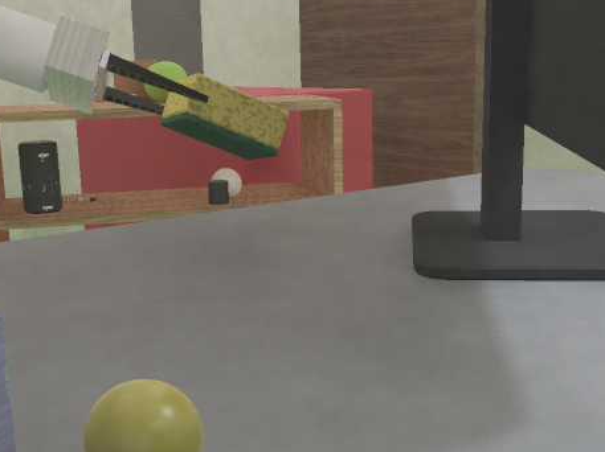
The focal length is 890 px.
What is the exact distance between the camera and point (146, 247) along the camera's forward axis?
728 millimetres

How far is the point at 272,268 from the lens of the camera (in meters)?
0.644

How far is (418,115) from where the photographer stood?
272.0 cm

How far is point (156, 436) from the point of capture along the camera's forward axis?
28.8cm

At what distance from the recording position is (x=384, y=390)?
40.4cm

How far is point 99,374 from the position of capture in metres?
0.432

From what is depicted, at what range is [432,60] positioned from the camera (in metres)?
2.649

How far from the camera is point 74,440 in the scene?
0.356 m
